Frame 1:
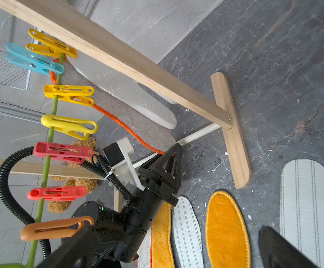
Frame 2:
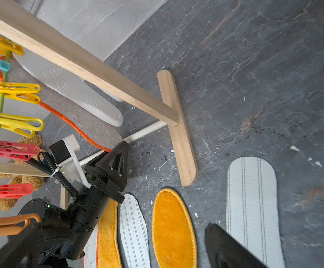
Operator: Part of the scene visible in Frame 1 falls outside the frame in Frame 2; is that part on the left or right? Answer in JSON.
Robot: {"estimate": "left"}
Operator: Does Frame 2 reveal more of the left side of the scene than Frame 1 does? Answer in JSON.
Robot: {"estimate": "no"}
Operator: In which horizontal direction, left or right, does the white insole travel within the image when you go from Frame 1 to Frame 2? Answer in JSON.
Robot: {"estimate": "left"}
